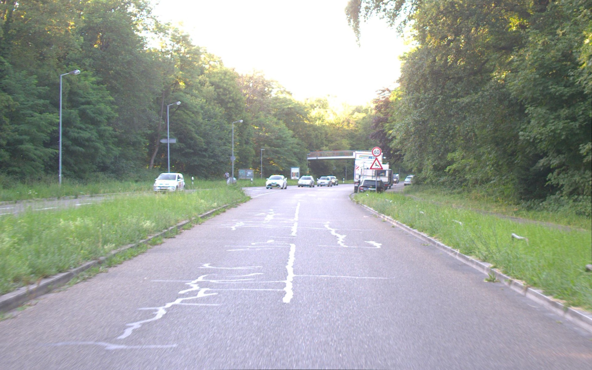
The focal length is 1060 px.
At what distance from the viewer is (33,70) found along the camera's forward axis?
72.4 meters

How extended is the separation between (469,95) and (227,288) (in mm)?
29803

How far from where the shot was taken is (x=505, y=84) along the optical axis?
39157mm

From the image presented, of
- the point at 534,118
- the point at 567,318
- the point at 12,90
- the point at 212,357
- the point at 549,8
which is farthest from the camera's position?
the point at 12,90

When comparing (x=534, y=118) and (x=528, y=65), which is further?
(x=534, y=118)

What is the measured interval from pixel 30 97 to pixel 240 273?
56.3 m

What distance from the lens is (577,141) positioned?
36606 mm

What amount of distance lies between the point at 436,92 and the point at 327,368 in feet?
113

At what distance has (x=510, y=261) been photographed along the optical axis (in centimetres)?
1514

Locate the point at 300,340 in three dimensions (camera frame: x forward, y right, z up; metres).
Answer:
(9.52, 0.06, -1.42)

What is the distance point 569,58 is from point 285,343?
29028 millimetres

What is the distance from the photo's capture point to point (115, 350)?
29.7 feet

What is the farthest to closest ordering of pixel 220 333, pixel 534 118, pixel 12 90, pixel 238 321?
1. pixel 12 90
2. pixel 534 118
3. pixel 238 321
4. pixel 220 333

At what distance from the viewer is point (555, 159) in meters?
37.5

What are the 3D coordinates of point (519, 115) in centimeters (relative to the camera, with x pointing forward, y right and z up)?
(4069, 868, 252)

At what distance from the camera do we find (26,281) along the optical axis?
12989 mm

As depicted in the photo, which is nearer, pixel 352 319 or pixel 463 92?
pixel 352 319

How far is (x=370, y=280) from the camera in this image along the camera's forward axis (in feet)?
49.4

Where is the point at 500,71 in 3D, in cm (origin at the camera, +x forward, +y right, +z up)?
(4280, 837, 443)

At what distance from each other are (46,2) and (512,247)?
59.9 metres

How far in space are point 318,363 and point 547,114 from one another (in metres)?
28.1

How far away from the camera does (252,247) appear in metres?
21.1
